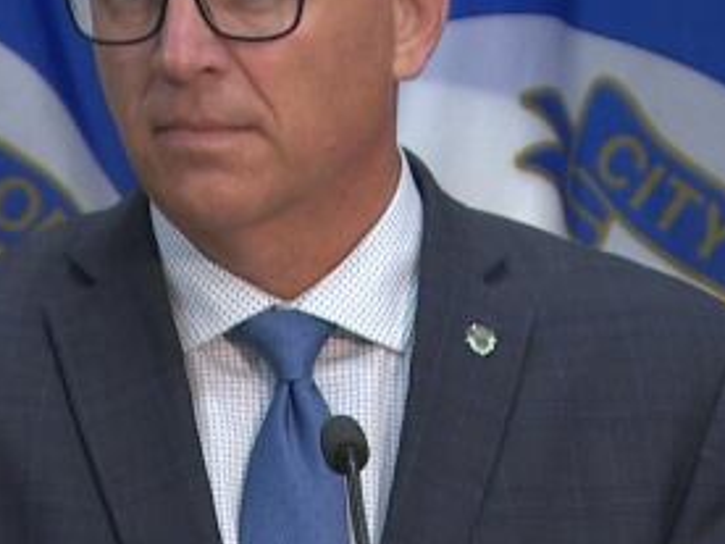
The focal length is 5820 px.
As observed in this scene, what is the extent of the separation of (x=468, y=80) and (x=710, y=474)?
2.73 m

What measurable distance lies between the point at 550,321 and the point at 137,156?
0.38 metres

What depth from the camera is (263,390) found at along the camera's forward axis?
13.4ft

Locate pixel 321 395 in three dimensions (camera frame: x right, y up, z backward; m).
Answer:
(-0.03, -0.09, -4.03)

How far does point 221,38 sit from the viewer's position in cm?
390

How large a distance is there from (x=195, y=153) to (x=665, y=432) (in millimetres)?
404

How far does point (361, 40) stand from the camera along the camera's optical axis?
407cm

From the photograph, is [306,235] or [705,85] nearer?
[306,235]

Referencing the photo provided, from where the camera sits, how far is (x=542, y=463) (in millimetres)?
4026

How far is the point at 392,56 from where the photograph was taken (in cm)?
419

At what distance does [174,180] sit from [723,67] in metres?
2.92

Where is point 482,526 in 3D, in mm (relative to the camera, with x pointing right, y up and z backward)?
(81, -173, -3943)

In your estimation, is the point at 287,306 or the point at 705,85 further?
the point at 705,85

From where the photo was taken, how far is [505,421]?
159 inches

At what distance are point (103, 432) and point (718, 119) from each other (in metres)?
2.87

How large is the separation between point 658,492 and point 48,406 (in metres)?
0.43

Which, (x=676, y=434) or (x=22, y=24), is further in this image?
(x=22, y=24)

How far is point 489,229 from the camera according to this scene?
14.2 feet

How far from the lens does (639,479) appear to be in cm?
402

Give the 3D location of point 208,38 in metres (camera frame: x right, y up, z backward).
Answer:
(-0.10, 0.16, -3.89)

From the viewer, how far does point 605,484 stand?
401 cm
